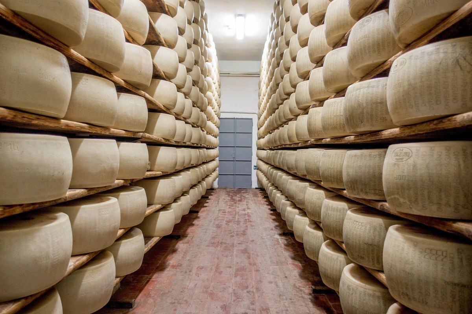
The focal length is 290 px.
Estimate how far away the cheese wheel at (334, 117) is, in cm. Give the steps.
Opposite edges: (330, 99), (337, 137)
True size ≈ 22.8 cm
Size in the image = √((337 - 330)² + (137 - 99)²) = 39 px
Depth = focal length × true size / size in the image = 290 × 22.8 / 39 = 169.5 cm
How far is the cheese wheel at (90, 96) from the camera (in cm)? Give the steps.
Opposite edges: (70, 96), (117, 104)
True size ≈ 21.7 cm
Size in the image = √((117 - 70)² + (104 - 96)²) = 48 px
Depth = focal length × true size / size in the image = 290 × 21.7 / 48 = 131.1 cm
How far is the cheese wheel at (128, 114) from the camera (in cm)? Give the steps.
Opposite edges: (134, 94), (128, 130)
True size ≈ 22.6 cm
Size in the image = √((134 - 128)² + (130 - 94)²) = 36 px
Depth = focal length × true size / size in the image = 290 × 22.6 / 36 = 182.1 cm
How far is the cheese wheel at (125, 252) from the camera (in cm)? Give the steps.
Opposite edges: (122, 235), (135, 271)
True size ≈ 22.9 cm
Size in the image = √((135 - 122)² + (271 - 235)²) = 38 px
Depth = focal length × true size / size in the image = 290 × 22.9 / 38 = 174.8 cm
